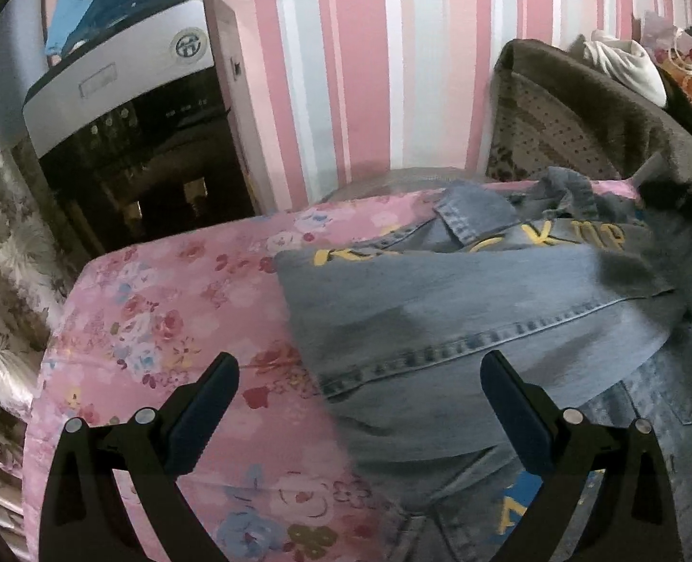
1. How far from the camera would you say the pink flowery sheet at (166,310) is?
9.1 in
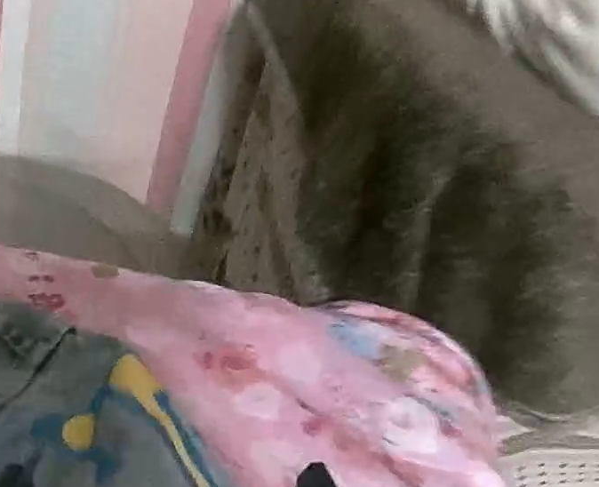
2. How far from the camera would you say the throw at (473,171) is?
12.1 in
